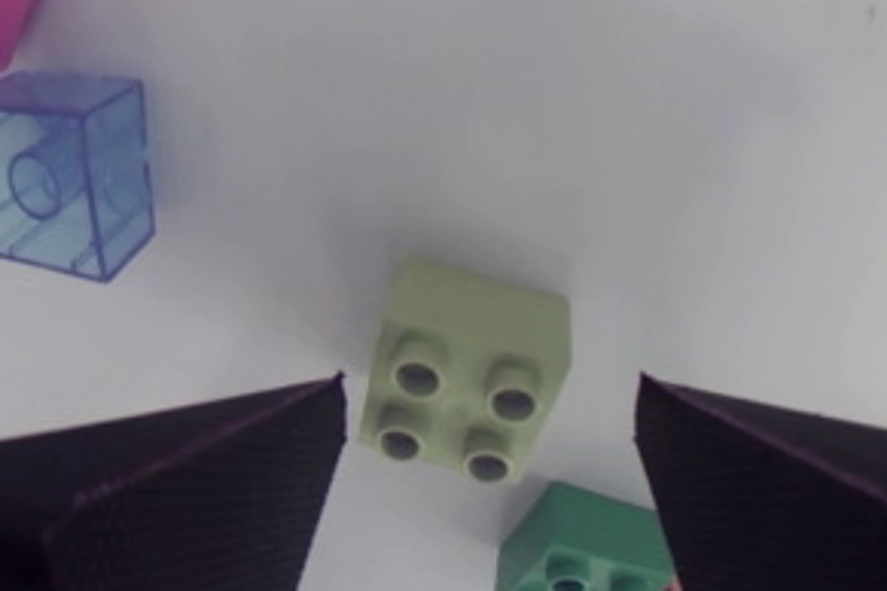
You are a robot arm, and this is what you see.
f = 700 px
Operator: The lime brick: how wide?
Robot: approximately 3.0 cm
